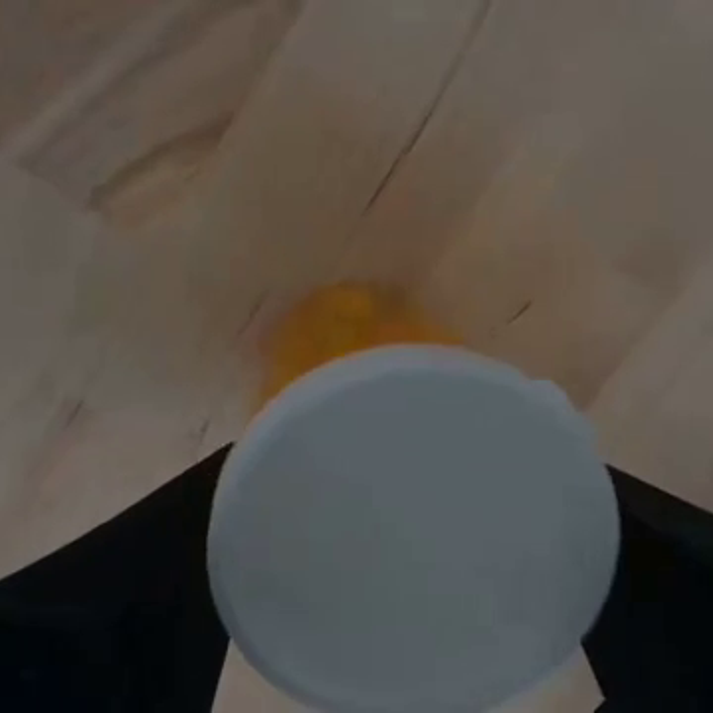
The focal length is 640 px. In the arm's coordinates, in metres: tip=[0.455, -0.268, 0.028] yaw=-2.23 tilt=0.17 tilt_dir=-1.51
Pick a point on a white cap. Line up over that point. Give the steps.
White cap: at (410, 525)
Spot straight below the gripper: (404, 474)
Gap right in the picture ≈ -0.008 m
Gap up in the picture ≈ 0.010 m (measured parallel to the ground, though from here the point appears below the landing spot)
Picture right, in the arm's axes = (cos(yaw), sin(yaw)) = (cos(-2.23), sin(-2.23)) = (-0.612, -0.790)
Picture up, in the arm's axes = (-sin(yaw), cos(yaw)) = (0.790, -0.612)
Move = gap right * picture right + gap up * picture up = -0.008 * (-0.612, -0.790) + 0.010 * (0.790, -0.612) = (0.013, 0.000) m
Goal = tip + move = (0.455, -0.268) + (0.013, 0.000) = (0.468, -0.268) m
Distance to move = sqrt(0.013^2 + 0.000^2) = 0.013 m
Lined up before the move (within 0.02 m)? 0.013 < 0.02, so yes
